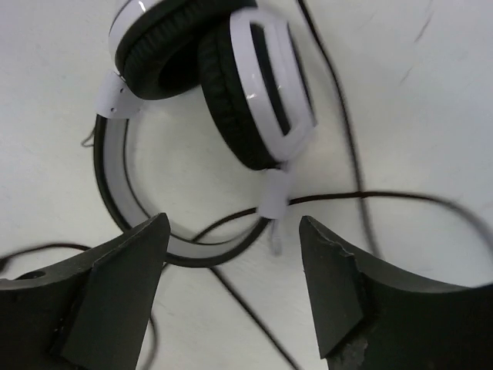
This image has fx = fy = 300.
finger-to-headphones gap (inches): 4
